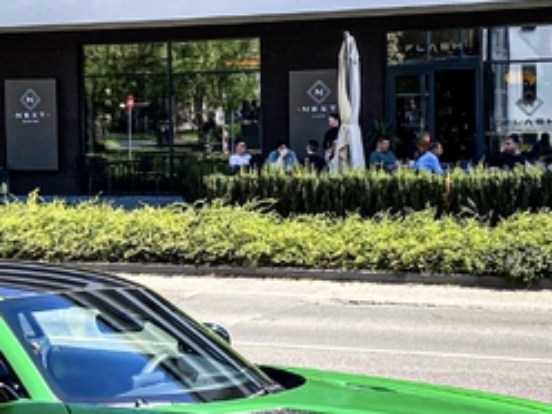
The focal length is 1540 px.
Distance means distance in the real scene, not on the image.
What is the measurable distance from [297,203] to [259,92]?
32.5 feet

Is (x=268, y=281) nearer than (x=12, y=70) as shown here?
Yes

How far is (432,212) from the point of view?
857 inches

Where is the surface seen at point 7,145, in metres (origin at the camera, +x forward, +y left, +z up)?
(35.26, 6.16, 1.41)

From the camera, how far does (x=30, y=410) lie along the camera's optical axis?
15.4 feet

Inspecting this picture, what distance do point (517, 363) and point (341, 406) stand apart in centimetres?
769

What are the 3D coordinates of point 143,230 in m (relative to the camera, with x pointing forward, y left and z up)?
(21.43, 1.84, -0.32)

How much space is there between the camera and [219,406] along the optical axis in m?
4.88

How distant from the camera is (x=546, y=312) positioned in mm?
16563

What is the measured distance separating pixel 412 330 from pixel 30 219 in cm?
881

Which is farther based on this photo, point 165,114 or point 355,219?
point 165,114

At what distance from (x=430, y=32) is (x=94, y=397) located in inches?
1068

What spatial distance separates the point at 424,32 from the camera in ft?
103

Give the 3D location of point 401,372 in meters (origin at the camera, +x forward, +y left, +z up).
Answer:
(11.84, -0.96, -1.27)

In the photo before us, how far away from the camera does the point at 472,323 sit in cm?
1542

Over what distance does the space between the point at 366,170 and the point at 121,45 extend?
469 inches

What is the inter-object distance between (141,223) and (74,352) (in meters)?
16.6

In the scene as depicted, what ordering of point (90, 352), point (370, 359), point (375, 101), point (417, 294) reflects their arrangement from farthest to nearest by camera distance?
1. point (375, 101)
2. point (417, 294)
3. point (370, 359)
4. point (90, 352)

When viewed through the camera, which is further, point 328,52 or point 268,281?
point 328,52

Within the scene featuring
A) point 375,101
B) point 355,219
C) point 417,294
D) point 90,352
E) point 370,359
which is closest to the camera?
point 90,352

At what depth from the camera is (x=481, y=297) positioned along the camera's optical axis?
59.2 ft

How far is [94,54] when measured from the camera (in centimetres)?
3479

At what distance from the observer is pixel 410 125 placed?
31816 millimetres
